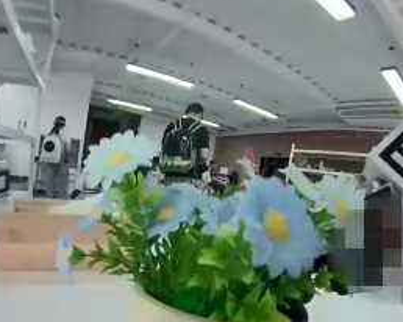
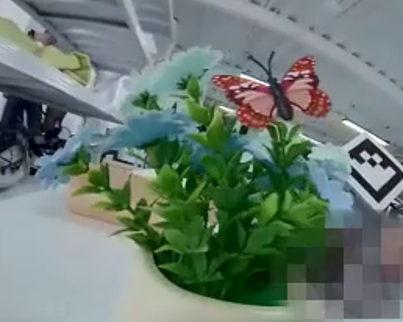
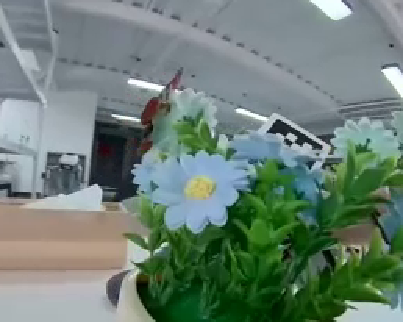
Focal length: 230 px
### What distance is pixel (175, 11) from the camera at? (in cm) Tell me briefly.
280 cm, roughly.

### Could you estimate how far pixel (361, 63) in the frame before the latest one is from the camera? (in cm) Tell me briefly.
Roughly 286 cm from the viewpoint.

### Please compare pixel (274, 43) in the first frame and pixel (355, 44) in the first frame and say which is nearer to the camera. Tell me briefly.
Pretty sure it's pixel (355, 44) in the first frame.

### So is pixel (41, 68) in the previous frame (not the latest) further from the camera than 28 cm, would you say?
yes

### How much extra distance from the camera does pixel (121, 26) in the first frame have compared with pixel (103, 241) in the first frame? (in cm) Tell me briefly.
My estimate is 311 cm.

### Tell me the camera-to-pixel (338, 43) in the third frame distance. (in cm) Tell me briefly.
Depth: 273 cm.

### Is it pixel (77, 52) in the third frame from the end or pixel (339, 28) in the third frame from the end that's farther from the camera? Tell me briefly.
The farther one is pixel (77, 52) in the third frame from the end.

